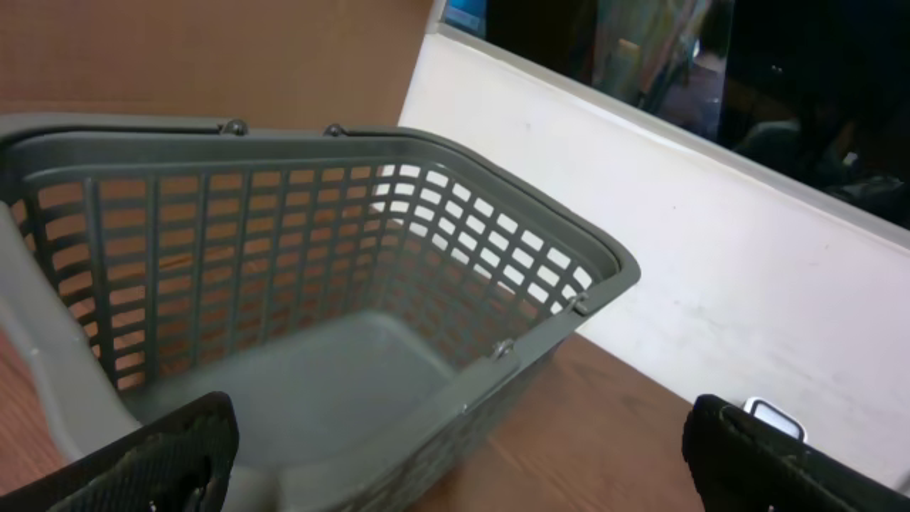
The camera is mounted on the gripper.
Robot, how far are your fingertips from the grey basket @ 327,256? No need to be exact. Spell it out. forty-two centimetres
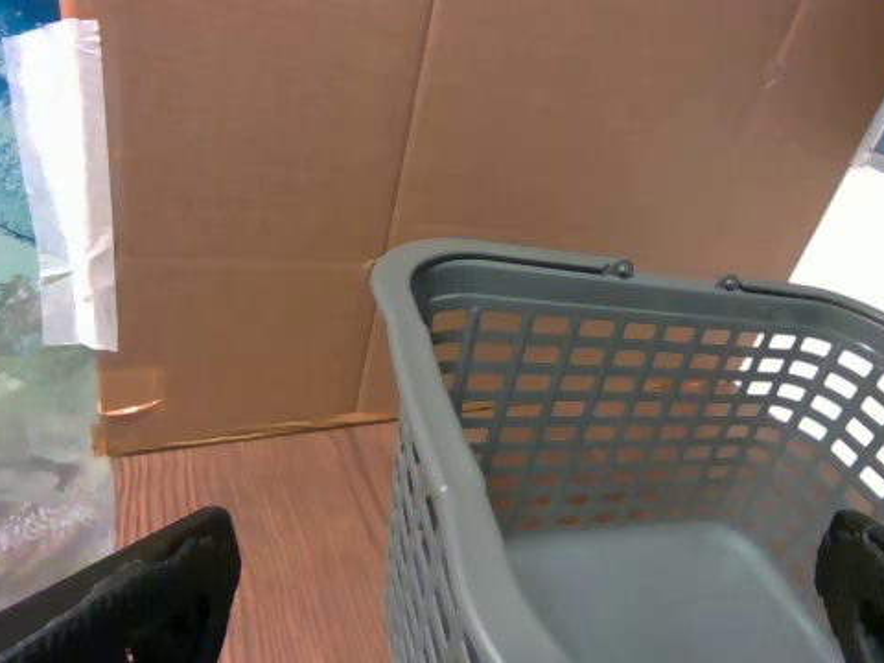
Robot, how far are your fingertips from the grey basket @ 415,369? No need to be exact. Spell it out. fourteen centimetres
